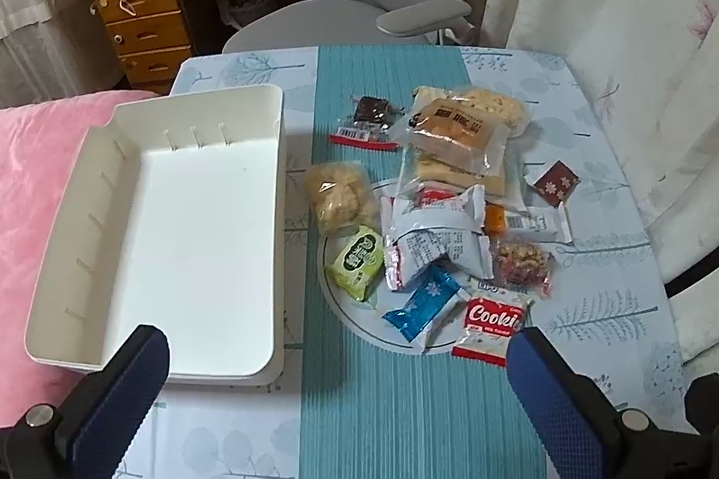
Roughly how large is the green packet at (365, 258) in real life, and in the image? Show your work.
True size ≈ 6.1 cm
Edge pixels: (341, 288), (380, 241)
Apparent size = √((380 - 341)² + (288 - 241)²) = 61 px
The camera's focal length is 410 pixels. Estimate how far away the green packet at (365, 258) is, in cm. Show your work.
Distance from the camera = focal length · true size / apparent size = 410 · 6.1 / 61 = 41.0 cm
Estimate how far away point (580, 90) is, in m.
0.558
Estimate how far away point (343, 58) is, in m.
0.595
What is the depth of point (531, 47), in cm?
60.9
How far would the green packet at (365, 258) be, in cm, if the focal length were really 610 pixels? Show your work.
Distance from the camera = focal length · true size / apparent size = 610 · 6.1 / 61 = 61.0 cm
